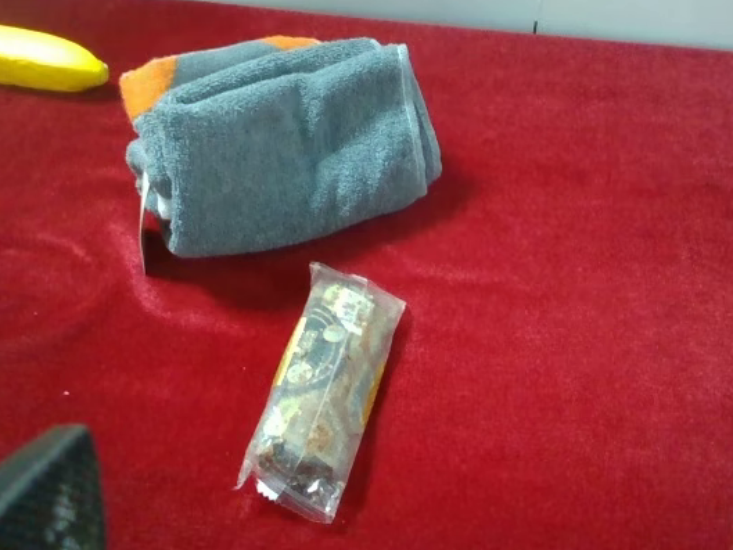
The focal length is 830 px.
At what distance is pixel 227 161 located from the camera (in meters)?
0.438

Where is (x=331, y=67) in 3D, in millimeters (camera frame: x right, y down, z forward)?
(-20, -119, 477)

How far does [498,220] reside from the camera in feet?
1.712

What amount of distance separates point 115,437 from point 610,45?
460 millimetres

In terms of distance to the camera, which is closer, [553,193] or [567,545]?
[567,545]

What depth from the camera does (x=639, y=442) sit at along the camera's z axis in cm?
42.1

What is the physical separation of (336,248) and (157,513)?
18.5 centimetres

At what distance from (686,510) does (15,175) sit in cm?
44.8

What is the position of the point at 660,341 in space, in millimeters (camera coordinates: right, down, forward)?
(163, 37, 461)

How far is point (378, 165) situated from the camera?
488 millimetres

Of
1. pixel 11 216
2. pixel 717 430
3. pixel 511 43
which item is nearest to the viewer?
pixel 717 430

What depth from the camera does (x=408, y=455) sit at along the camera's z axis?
0.419 meters

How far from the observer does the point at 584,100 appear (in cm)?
59.8

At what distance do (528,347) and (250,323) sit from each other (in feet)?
0.513

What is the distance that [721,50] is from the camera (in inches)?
25.24

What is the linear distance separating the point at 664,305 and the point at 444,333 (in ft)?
0.421

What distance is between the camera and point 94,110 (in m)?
0.598

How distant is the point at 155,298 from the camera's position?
19.15 inches

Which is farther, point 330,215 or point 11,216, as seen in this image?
point 11,216

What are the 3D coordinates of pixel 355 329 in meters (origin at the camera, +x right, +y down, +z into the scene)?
(-0.006, 0.028, 0.438)

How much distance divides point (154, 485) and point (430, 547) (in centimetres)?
13.7

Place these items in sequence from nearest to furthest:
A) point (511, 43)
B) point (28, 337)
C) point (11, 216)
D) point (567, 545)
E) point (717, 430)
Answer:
point (567, 545) < point (717, 430) < point (28, 337) < point (11, 216) < point (511, 43)

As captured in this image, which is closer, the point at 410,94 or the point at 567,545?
the point at 567,545
